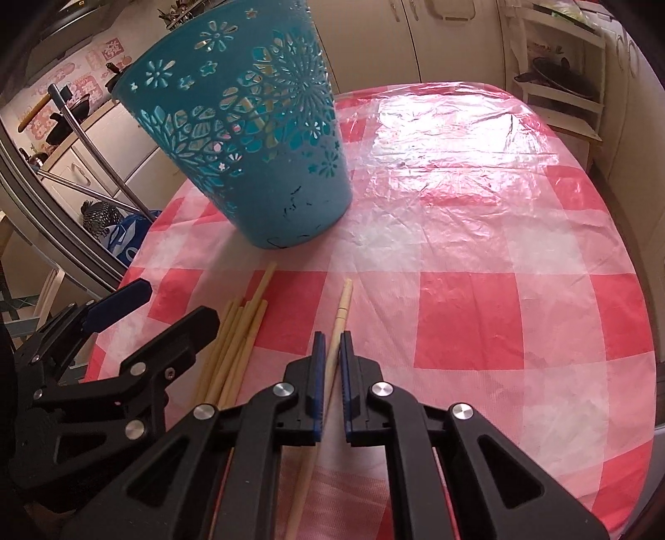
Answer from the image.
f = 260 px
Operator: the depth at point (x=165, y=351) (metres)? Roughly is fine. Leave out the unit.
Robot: 0.08
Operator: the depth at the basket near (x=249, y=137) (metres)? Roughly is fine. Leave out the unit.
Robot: 0.11
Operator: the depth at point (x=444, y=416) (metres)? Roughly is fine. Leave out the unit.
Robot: 0.07
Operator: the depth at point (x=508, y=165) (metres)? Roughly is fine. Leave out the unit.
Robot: 0.16
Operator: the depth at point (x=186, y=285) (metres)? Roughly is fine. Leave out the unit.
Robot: 0.19
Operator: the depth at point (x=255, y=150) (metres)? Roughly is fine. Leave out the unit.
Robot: 0.11
